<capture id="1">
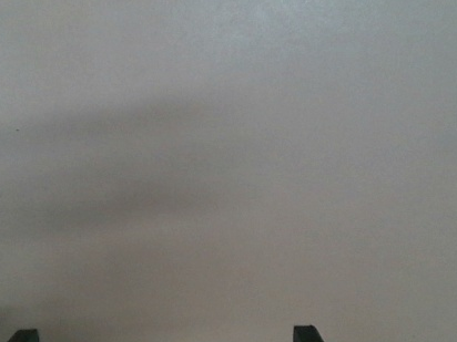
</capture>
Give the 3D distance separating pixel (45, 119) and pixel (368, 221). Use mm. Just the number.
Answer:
427
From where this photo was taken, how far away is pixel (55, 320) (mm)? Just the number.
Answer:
590
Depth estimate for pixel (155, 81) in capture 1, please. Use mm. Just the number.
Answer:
507
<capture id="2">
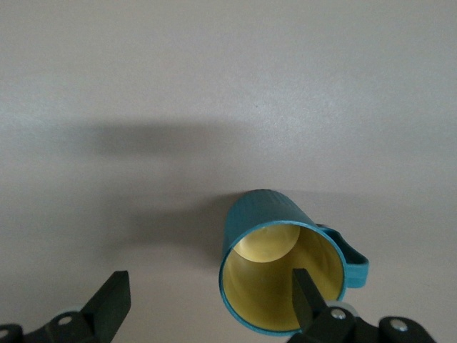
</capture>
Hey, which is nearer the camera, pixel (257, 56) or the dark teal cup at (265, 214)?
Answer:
dark teal cup at (265, 214)
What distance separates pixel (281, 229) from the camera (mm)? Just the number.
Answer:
265
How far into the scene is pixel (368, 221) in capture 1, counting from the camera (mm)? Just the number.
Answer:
564
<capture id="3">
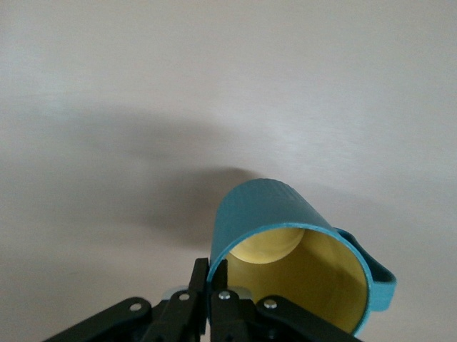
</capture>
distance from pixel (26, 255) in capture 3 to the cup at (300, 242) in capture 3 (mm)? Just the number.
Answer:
290
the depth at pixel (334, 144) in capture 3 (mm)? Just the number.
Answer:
276
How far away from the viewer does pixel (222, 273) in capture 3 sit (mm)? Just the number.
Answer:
140
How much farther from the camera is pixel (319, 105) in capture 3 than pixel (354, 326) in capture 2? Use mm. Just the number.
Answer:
173
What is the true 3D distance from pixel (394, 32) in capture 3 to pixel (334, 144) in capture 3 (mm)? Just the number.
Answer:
119
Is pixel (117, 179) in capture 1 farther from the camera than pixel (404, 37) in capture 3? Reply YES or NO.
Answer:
YES
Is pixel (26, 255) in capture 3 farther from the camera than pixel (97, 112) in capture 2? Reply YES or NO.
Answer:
YES
